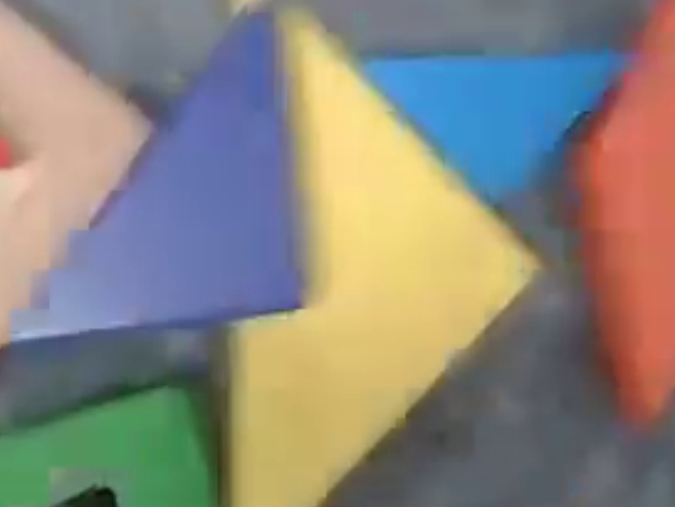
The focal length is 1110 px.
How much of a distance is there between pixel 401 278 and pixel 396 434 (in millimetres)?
28

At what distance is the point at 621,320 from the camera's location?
197 millimetres

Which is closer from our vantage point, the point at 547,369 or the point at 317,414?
the point at 317,414

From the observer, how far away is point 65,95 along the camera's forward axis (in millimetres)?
167

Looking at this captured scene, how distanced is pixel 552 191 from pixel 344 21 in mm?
47

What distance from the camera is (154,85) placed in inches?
7.08

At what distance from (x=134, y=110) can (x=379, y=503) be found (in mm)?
78

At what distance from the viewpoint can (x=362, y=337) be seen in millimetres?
182

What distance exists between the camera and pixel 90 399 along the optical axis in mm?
176

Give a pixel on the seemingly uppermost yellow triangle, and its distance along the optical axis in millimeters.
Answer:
[364,248], 182 millimeters

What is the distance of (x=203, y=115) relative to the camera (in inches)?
6.80

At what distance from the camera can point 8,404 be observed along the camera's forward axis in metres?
0.17

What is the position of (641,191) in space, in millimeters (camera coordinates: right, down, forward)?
(50, -10, 196)

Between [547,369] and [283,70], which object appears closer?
[283,70]

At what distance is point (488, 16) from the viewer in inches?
7.79

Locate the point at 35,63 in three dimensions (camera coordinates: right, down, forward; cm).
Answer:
(-4.5, -2.9, 16.7)
